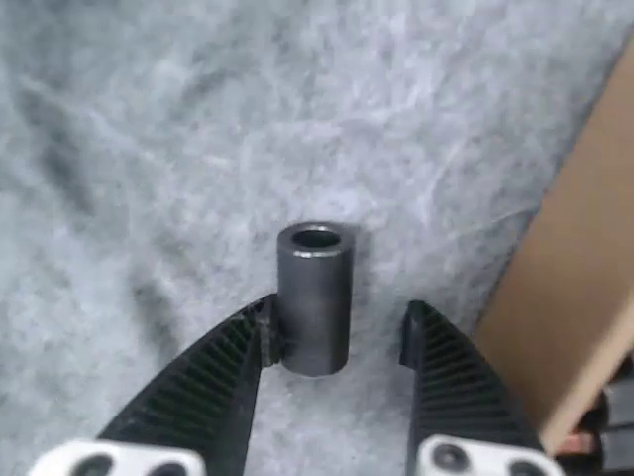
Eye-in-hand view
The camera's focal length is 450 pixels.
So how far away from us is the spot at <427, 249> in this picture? Its depth is about 13 centimetres.
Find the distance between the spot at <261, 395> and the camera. Depth: 15 centimetres.
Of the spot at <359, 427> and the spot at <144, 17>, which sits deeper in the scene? The spot at <359, 427> is more distant.
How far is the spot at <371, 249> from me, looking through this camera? Roughly 13 centimetres from the viewpoint.
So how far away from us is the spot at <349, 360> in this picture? Looks like 14 centimetres.
